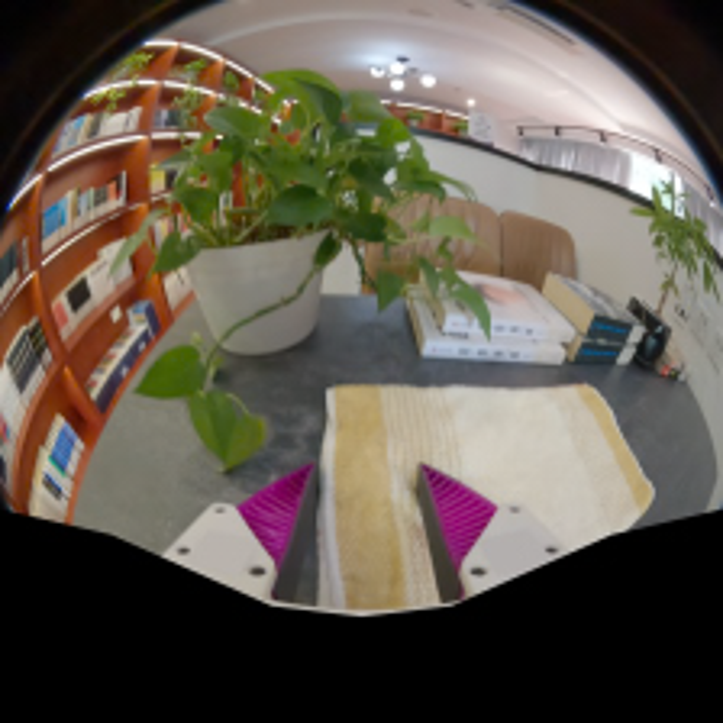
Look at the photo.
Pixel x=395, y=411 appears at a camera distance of 23.2 cm.
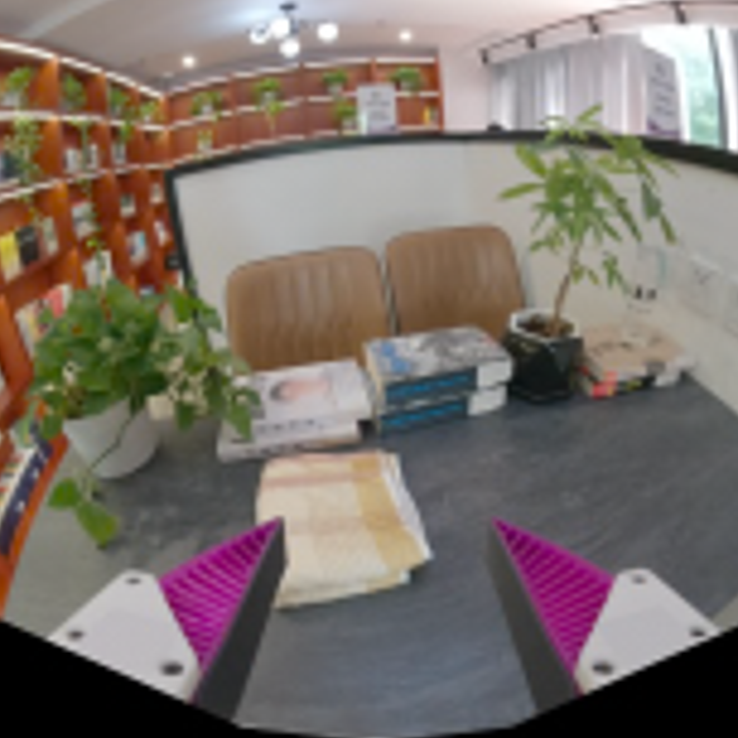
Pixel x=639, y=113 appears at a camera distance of 211.4 cm.
